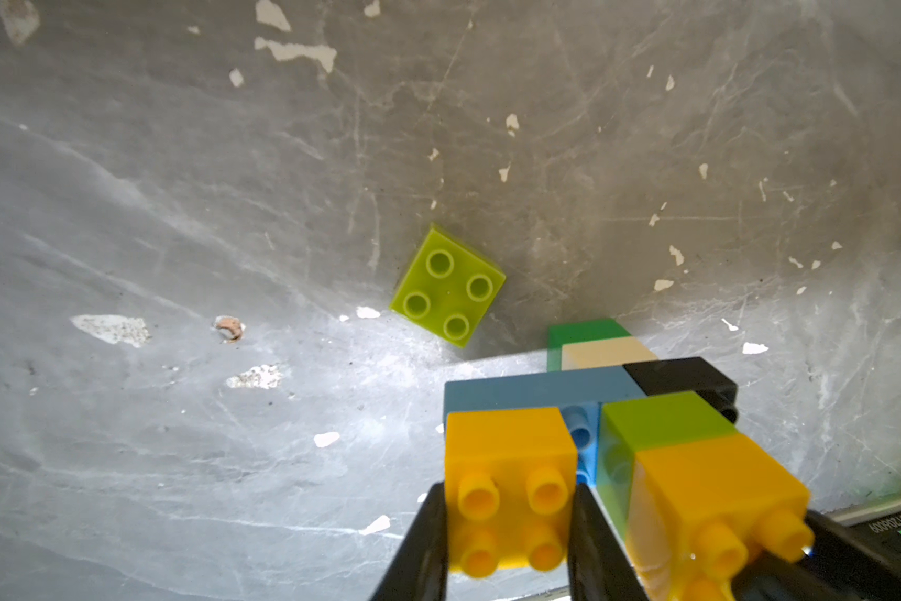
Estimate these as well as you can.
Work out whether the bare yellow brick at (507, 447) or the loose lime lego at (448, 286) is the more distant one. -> Looks like the loose lime lego.
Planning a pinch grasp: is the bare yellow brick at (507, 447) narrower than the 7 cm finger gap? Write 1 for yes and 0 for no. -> 1
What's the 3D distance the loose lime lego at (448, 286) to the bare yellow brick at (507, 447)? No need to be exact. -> I'd say 6 cm.
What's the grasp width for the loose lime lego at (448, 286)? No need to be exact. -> About 3 cm across.
